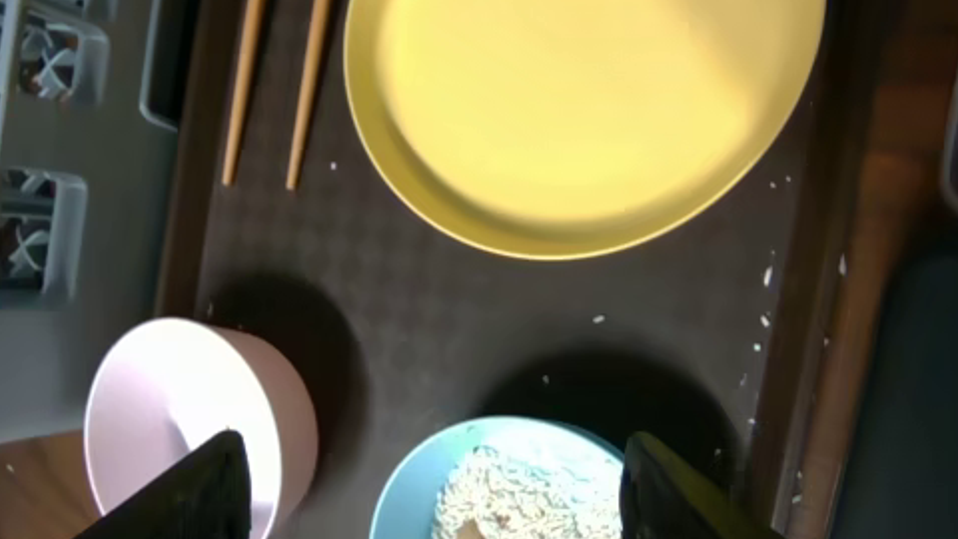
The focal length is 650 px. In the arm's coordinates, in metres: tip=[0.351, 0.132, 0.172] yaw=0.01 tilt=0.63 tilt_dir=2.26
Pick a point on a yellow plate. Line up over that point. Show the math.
Yellow plate: pixel (585, 26)
Going straight down, the gripper lands at: (613, 359)
Offset right in the image ≈ -0.010 m
Offset up in the image ≈ 0.133 m
Image right, in the arm's axes = (cos(yaw), sin(yaw)) = (cos(0.01), sin(0.01)) = (1.000, 0.010)
Image up, in the arm's axes = (-sin(yaw), cos(yaw)) = (-0.010, 1.000)
Move = offset right · image right + offset up · image up = -0.010 · (1.000, 0.010) + 0.133 · (-0.010, 1.000) = (-0.011, 0.133) m
New position = tip + move = (0.351, 0.132) + (-0.011, 0.133) = (0.340, 0.265) m
Length of the move = √((-0.011)² + 0.133²) = 0.133 m
Lined up before the move (within 0.02 m)? 0.133 ≥ 0.02, so no
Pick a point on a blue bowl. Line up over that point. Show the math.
Blue bowl: pixel (533, 440)
Going straight down, the gripper lands at: (613, 359)
Offset right in the image ≈ -0.031 m
Offset up in the image ≈ -0.033 m
Image right, in the arm's axes = (cos(yaw), sin(yaw)) = (cos(0.01), sin(0.01)) = (1.000, 0.010)
Image up, in the arm's axes = (-sin(yaw), cos(yaw)) = (-0.010, 1.000)
Move = offset right · image right + offset up · image up = -0.031 · (1.000, 0.010) + (-0.033) · (-0.010, 1.000) = (-0.031, -0.033) m
New position = tip + move = (0.351, 0.132) + (-0.031, -0.033) = (0.320, 0.099) m
Length of the move = √((-0.031)² + (-0.033)²) = 0.045 m
Lined up before the move (within 0.02 m)? 0.045 ≥ 0.02, so no
